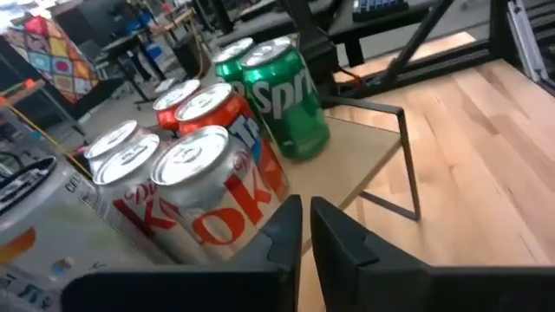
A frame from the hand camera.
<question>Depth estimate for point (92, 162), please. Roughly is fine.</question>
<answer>24 centimetres</answer>
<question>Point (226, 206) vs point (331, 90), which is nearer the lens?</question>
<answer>Point (226, 206)</answer>
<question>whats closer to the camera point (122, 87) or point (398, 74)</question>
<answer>Point (398, 74)</answer>
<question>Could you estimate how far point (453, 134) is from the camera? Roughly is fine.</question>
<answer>46 centimetres</answer>
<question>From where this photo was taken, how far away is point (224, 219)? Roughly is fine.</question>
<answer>18 centimetres</answer>
